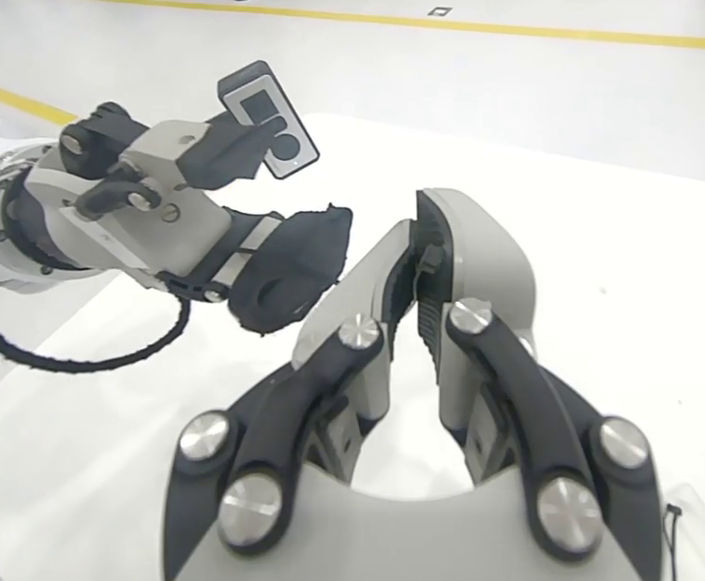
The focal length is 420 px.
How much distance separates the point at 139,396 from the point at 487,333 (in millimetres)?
442

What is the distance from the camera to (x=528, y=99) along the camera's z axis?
160.2 centimetres

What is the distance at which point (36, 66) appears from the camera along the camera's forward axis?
3.105 m

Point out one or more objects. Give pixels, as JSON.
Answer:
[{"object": "black cable", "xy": [68, 366]}, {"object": "black zip tie", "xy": [425, 260]}]

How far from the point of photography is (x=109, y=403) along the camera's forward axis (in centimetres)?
46.2

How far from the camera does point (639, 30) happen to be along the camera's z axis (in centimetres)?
164.0

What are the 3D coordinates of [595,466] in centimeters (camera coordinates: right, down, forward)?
(3.9, 2.7, 6.7)

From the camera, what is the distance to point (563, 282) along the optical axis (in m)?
0.386

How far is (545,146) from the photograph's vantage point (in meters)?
1.430

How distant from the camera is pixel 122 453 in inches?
16.84

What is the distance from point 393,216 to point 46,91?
10.574 feet

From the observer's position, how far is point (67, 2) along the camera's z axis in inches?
157.16

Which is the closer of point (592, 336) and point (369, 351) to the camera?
point (369, 351)

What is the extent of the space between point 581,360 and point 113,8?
471.9 centimetres

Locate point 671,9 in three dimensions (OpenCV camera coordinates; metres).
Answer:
(1.582, -1.382, 1.650)

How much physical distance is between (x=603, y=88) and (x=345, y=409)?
1.977 m

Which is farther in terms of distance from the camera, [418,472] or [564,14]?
[564,14]

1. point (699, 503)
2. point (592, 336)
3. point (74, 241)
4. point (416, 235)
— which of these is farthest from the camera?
point (592, 336)
